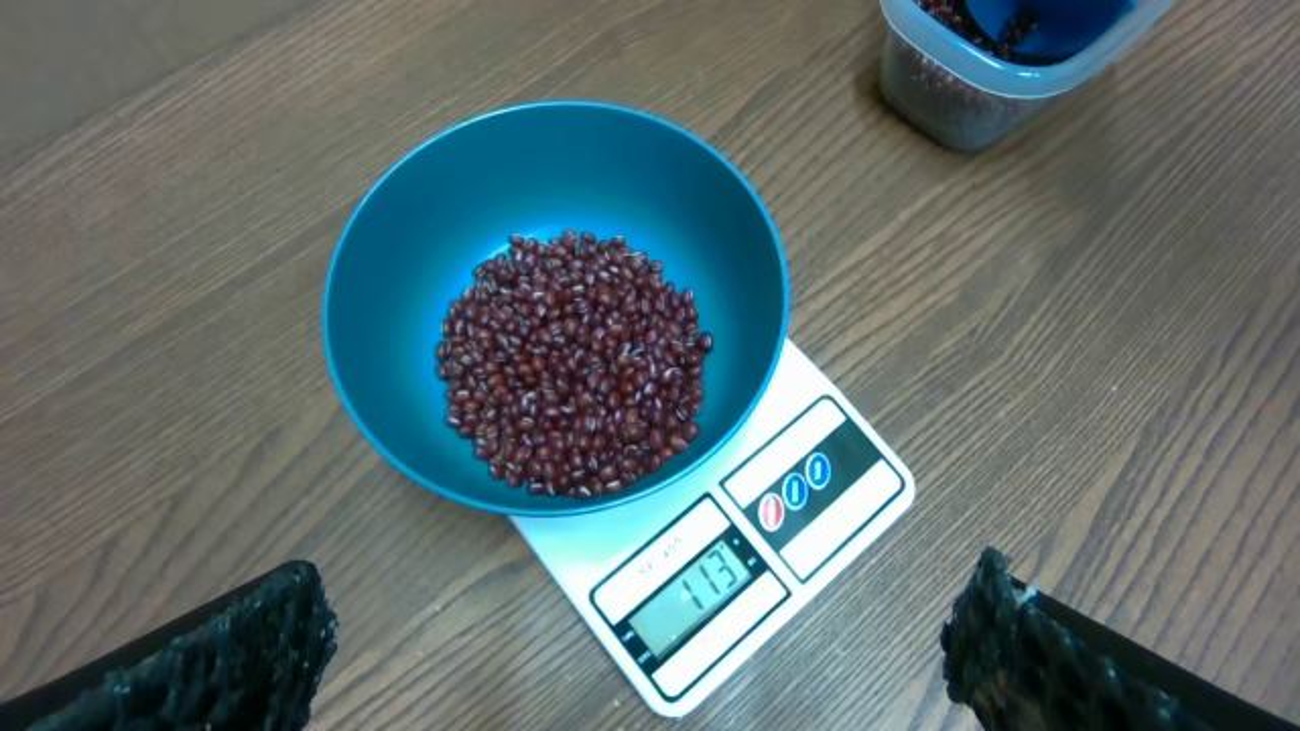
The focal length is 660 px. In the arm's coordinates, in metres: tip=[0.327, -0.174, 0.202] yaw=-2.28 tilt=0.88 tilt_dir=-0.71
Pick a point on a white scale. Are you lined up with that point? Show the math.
White scale: at (687, 569)
Where the gripper would land if lowered straight down: (649, 641)
Gap right in the image ≈ 0.016 m
Gap up in the image ≈ 0.029 m
Image right, in the arm's axes = (cos(yaw), sin(yaw)) = (cos(-2.28), sin(-2.28)) = (-0.651, -0.759)
Image up, in the arm's axes = (-sin(yaw), cos(yaw)) = (0.759, -0.651)
Move = gap right * image right + gap up * image up = 0.016 * (-0.651, -0.759) + 0.029 * (0.759, -0.651) = (0.012, -0.031) m
Target = tip + move = (0.327, -0.174) + (0.012, -0.031) = (0.339, -0.205) m
Length of the move = sqrt(0.012^2 + (-0.031)^2) = 0.033 m
Lined up (within 0.02 m)? 0.033 >= 0.02, so no
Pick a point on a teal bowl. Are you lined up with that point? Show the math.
Teal bowl: at (543, 169)
Where the gripper would land if lowered straight down: (649, 641)
Gap right in the image ≈ -0.048 m
Gap up in the image ≈ 0.189 m
Image right, in the arm's axes = (cos(yaw), sin(yaw)) = (cos(-2.28), sin(-2.28)) = (-0.651, -0.759)
Image up, in the arm's axes = (-sin(yaw), cos(yaw)) = (0.759, -0.651)
Move = gap right * image right + gap up * image up = -0.048 * (-0.651, -0.759) + 0.189 * (0.759, -0.651) = (0.175, -0.087) m
Target = tip + move = (0.327, -0.174) + (0.175, -0.087) = (0.502, -0.261) m
Length of the move = sqrt(0.175^2 + (-0.087)^2) = 0.195 m
Lined up (within 0.02 m)? 0.195 >= 0.02, so no
